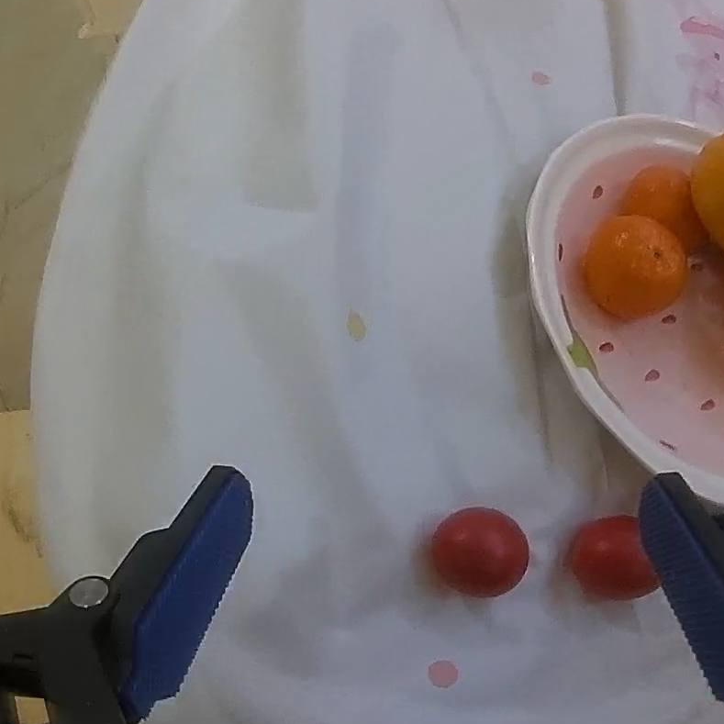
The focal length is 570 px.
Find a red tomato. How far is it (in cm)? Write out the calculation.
Position in the image: (478, 547)
Opposite edges: (429, 552), (529, 552)
Apparent span = 529 − 429 = 100 px
Actual span ≈ 3.2 cm
Depth = focal length × actual span / apparent span = 570 × 3.2 / 100 = 18.2 cm
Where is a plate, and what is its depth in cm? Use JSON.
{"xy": [677, 385], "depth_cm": 23.5}
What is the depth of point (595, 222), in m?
0.255
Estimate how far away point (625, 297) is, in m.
0.222
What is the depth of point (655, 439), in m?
0.207
